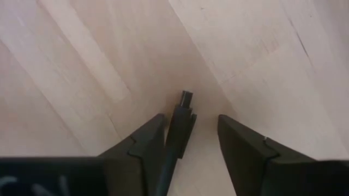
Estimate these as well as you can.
**Sideways and up-down adjustment to point the claw at the thin black pen located at (182, 117) (centimetres)?**
left: 0.5 cm, up: 1.0 cm

